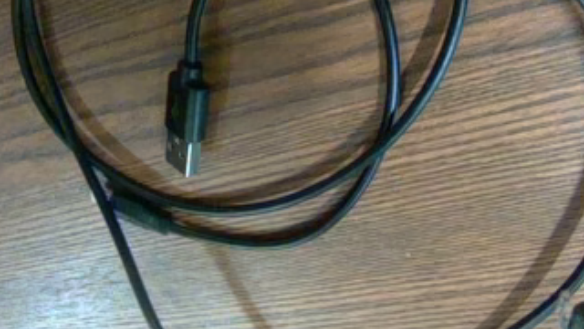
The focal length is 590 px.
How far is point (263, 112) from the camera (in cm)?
17.5
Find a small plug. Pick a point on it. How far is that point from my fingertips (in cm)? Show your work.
Where the fingertips would meet: pixel (282, 327), depth ≈ 9.5 cm
Small plug: pixel (185, 83), depth ≈ 16.9 cm
Ahead = object depth − fingertip depth = 16.9 − 9.5 = 7.4 cm
Right of the fingertips ≈ -2.8 cm
Down from the fingertips ≈ -4.2 cm
Total distance = √(ahead² + right² + down²) = √(7.4² + (-2.8)² + (-4.2)²) = 9.0 cm
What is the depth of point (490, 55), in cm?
15.2
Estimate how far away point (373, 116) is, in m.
0.17
